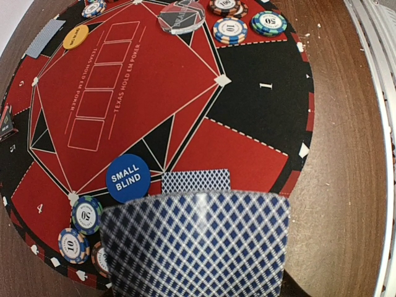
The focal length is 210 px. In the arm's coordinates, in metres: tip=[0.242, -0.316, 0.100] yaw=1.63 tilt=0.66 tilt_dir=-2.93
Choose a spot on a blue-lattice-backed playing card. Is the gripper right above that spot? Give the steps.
Blue-lattice-backed playing card: pixel (197, 248)
Where the gripper would land: (206, 262)
Error right in the picture ≈ 0.001 m
Error up in the picture ≈ 0.015 m
Picture right, in the arm's axes = (cos(yaw), sin(yaw)) = (cos(1.63), sin(1.63)) = (-0.059, 0.998)
Picture up, in the arm's axes = (-sin(yaw), cos(yaw)) = (-0.998, -0.059)
Move = error right · picture right + error up · picture up = 0.001 · (-0.059, 0.998) + 0.015 · (-0.998, -0.059) = (-0.015, 0.000) m
New position = tip + move = (0.242, -0.316) + (-0.015, 0.000) = (0.227, -0.316) m
Length of the move = √((-0.015)² + 0.000²) = 0.015 m
Lined up (within 0.02 m)? 0.015 < 0.02, so yes
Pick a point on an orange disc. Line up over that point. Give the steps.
Orange disc: pixel (75, 36)
Where the gripper would land: (206, 262)
Error right in the picture ≈ -0.208 m
Error up in the picture ≈ 0.260 m
Picture right, in the arm's axes = (cos(yaw), sin(yaw)) = (cos(1.63), sin(1.63)) = (-0.059, 0.998)
Picture up, in the arm's axes = (-sin(yaw), cos(yaw)) = (-0.998, -0.059)
Move = error right · picture right + error up · picture up = -0.208 · (-0.059, 0.998) + 0.260 · (-0.998, -0.059) = (-0.247, -0.223) m
New position = tip + move = (0.242, -0.316) + (-0.247, -0.223) = (-0.005, -0.539) m
Length of the move = √((-0.247)² + (-0.223)²) = 0.333 m
Already lined up (within 0.02 m)? 0.333 ≥ 0.02, so no
